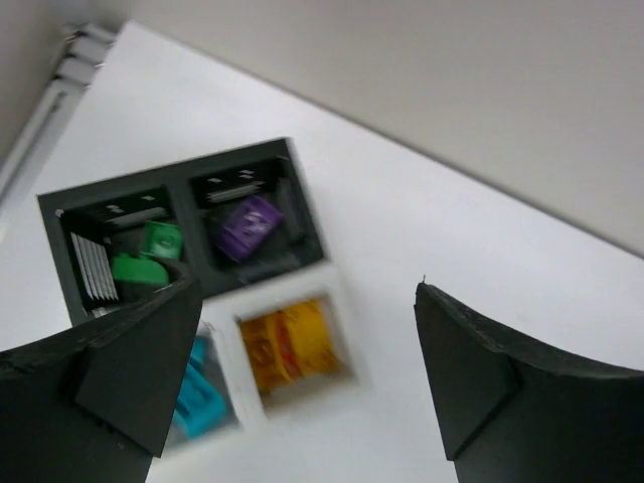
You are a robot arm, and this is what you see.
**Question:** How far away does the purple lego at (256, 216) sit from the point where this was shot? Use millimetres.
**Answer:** About 375 millimetres

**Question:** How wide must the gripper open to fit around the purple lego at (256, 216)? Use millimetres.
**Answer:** About 37 millimetres

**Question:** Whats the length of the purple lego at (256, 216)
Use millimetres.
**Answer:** About 63 millimetres

